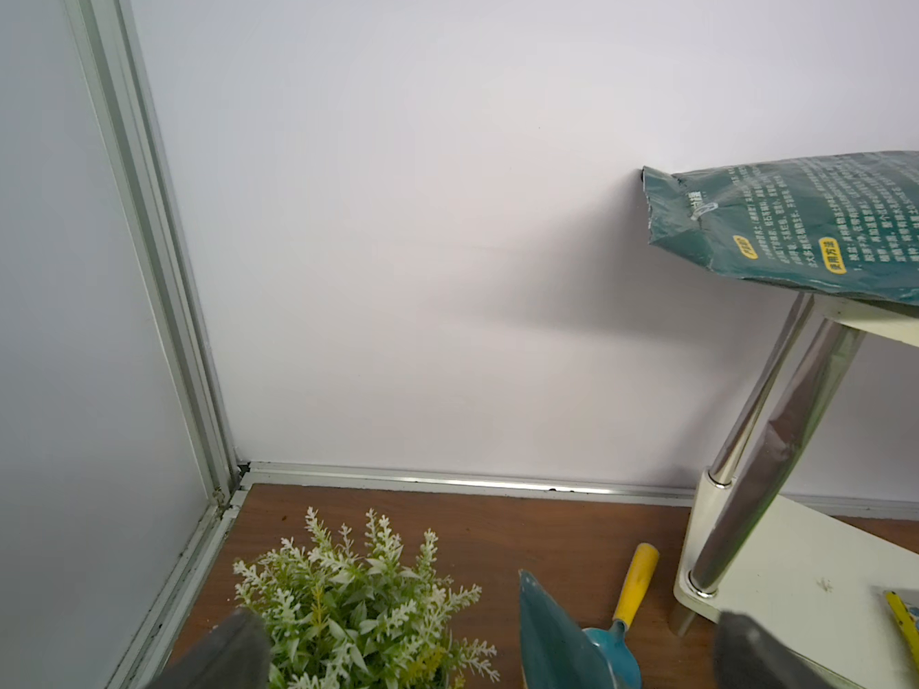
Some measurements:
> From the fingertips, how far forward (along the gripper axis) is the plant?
0.087 m
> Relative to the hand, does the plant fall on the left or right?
Left
